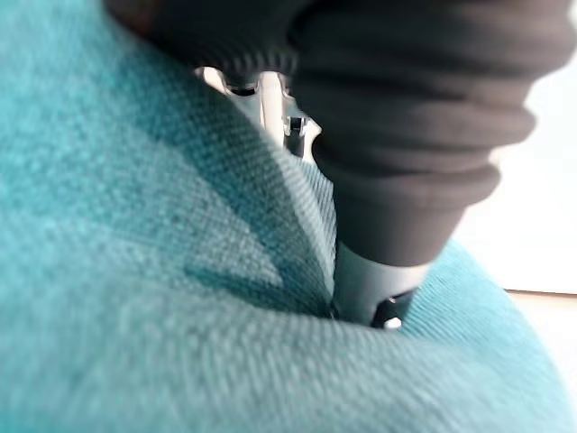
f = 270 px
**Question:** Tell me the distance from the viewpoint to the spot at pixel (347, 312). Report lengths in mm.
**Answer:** 84

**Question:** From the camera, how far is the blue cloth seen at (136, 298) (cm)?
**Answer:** 6.1

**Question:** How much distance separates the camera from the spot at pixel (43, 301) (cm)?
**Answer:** 5.4

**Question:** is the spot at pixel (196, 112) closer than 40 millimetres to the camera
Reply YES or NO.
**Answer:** NO

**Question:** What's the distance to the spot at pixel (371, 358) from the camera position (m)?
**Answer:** 0.069

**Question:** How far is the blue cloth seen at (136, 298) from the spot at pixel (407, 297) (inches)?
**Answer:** 2.8

